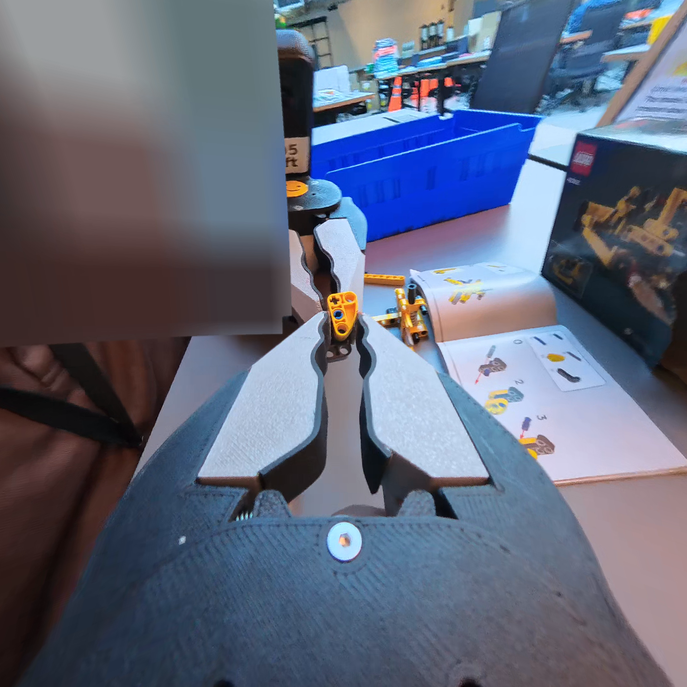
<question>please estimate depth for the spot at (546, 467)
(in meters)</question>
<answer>Looks like 0.165m.</answer>
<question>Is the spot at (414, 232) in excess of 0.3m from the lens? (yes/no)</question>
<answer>yes</answer>
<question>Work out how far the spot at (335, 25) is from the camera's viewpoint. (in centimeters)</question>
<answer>Looks like 485.9cm.</answer>
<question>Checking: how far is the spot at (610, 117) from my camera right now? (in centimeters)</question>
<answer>Looks like 27.6cm.</answer>
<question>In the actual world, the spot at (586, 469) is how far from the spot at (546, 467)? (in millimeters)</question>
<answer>It's about 20mm.</answer>
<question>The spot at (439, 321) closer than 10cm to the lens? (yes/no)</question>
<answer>no</answer>
